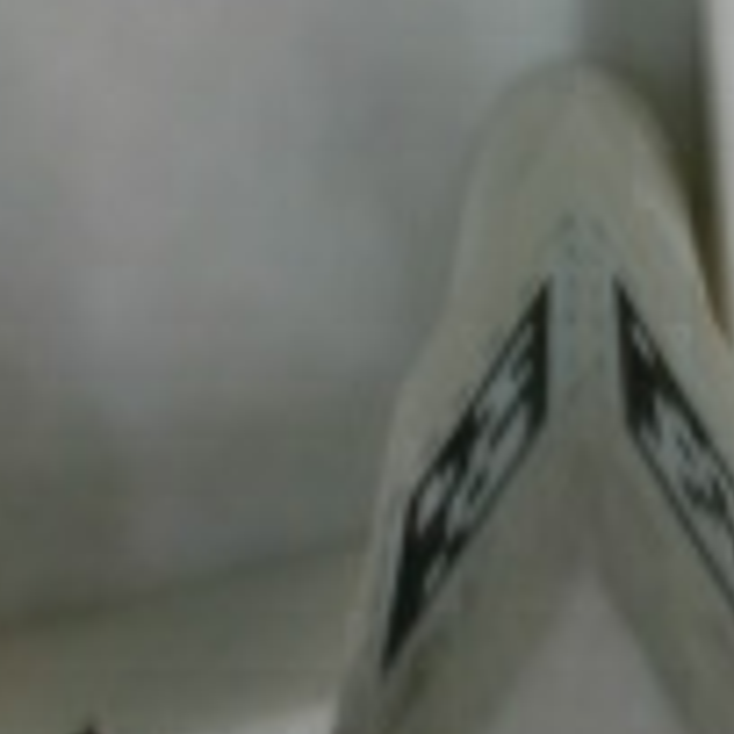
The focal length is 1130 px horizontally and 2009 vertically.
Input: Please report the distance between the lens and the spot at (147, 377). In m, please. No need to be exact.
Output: about 0.17 metres
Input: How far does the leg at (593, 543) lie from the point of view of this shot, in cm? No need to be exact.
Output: about 7 centimetres
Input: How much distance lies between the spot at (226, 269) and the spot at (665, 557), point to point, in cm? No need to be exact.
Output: about 10 centimetres
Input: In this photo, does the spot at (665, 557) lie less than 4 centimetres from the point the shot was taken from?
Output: nope
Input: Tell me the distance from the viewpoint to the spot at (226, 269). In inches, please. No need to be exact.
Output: about 6 inches
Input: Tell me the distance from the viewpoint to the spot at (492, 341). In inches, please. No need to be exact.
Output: about 4 inches
